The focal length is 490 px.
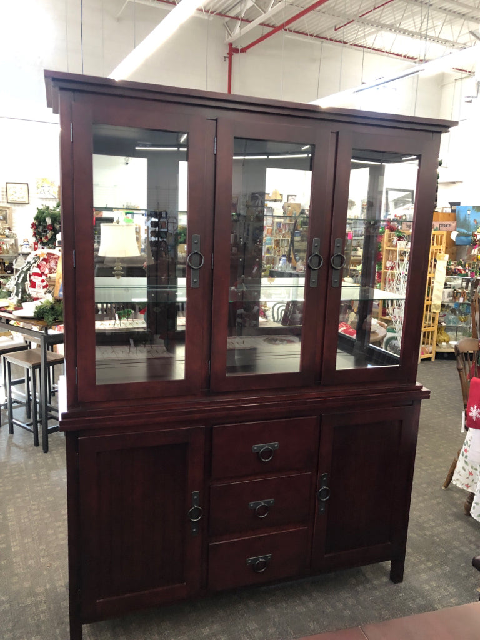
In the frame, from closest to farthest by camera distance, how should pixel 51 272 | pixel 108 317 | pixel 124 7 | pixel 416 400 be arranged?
pixel 108 317
pixel 416 400
pixel 51 272
pixel 124 7

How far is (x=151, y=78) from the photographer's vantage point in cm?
771

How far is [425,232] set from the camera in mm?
2039

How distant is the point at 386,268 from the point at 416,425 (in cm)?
70

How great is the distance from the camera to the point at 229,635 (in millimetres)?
1949

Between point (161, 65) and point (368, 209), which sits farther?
point (161, 65)

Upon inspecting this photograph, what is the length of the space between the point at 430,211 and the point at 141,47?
4753mm

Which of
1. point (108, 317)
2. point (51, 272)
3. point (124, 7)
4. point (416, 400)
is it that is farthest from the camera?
point (124, 7)

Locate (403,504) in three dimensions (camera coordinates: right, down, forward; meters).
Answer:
(0.74, 0.83, 2.22)

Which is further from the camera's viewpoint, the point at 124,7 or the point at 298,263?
the point at 124,7

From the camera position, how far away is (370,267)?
6.89 ft

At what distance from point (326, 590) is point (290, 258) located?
1506mm

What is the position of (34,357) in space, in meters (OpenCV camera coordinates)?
(-1.56, 0.28, 3.72)

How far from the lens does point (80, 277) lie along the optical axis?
165 cm

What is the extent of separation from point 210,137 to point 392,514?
70.2 inches

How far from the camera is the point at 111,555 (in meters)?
1.85

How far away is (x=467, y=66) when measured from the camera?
920cm

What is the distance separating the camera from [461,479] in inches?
109

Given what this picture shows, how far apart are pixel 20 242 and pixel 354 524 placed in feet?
23.8

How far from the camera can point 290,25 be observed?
797 centimetres

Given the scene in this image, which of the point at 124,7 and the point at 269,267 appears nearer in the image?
the point at 269,267

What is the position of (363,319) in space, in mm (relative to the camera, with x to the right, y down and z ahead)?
(546, -4, 2178)

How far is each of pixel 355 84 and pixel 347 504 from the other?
29.2 feet
